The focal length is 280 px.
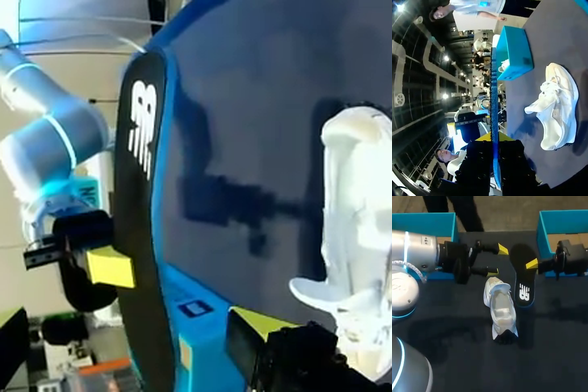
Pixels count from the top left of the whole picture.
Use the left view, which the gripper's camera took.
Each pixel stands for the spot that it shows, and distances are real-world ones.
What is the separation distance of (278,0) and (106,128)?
1.142 feet

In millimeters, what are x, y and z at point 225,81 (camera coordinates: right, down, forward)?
(62, -208, 479)

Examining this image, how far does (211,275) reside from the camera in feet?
1.935

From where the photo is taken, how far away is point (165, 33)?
2.044ft

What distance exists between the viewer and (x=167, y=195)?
73.5 centimetres

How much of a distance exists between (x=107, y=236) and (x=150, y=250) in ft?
0.390

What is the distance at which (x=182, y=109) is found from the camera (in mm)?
617

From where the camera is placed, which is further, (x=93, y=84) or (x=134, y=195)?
(x=93, y=84)

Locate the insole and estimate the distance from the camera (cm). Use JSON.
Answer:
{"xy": [145, 212], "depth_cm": 15.5}

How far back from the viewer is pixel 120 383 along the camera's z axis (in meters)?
2.502

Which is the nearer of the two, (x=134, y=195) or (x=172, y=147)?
(x=134, y=195)

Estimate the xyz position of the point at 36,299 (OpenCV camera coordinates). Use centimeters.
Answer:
(-142.1, 95.9, 210.9)

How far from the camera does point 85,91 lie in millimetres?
1874

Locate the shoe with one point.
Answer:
(374,240)

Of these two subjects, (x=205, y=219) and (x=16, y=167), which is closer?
(x=16, y=167)

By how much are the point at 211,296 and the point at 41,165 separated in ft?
1.378

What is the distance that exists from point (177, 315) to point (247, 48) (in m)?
0.487

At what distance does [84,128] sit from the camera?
1.295ft

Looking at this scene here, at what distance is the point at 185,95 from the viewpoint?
0.600 meters
